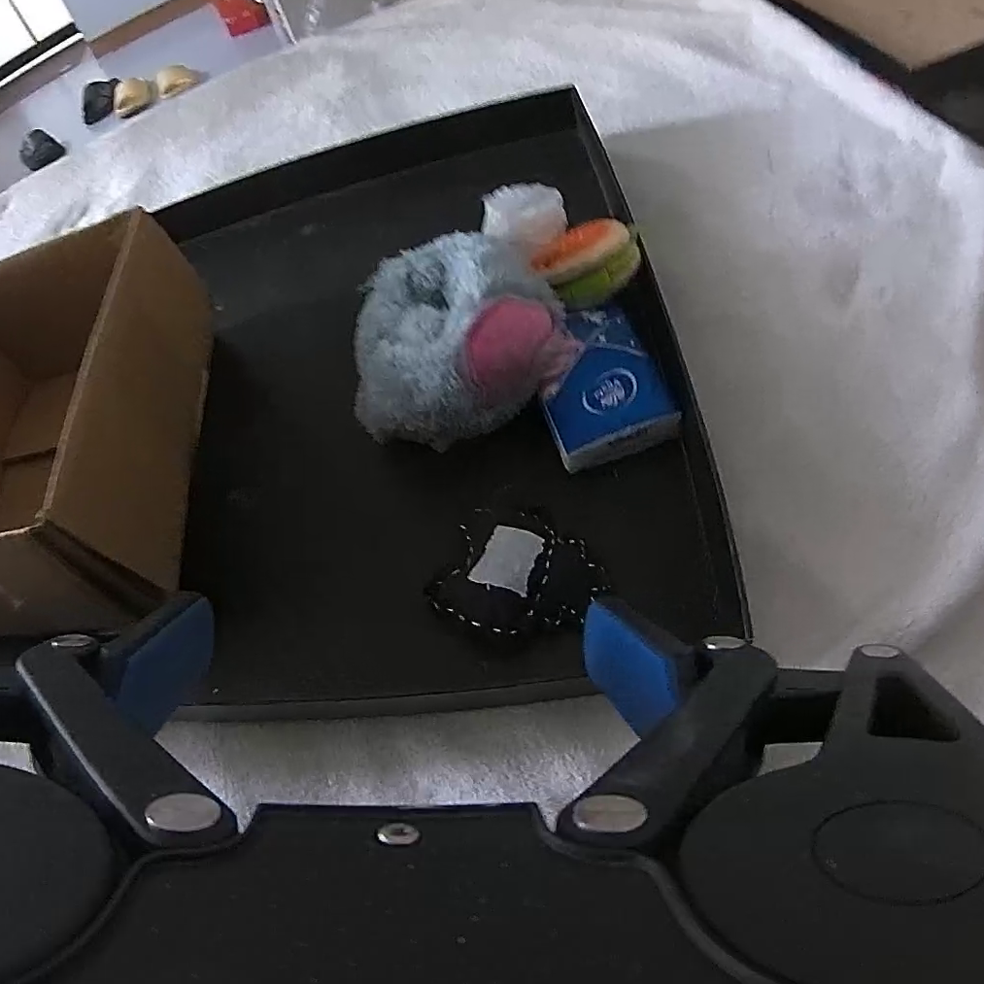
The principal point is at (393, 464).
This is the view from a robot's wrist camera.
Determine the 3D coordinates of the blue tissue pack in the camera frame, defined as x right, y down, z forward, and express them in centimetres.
8.3, -1.0, 27.5

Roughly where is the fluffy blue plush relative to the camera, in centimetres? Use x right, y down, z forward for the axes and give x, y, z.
1.8, -3.1, 26.5

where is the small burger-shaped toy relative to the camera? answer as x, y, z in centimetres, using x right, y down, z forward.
8.0, -7.1, 29.4

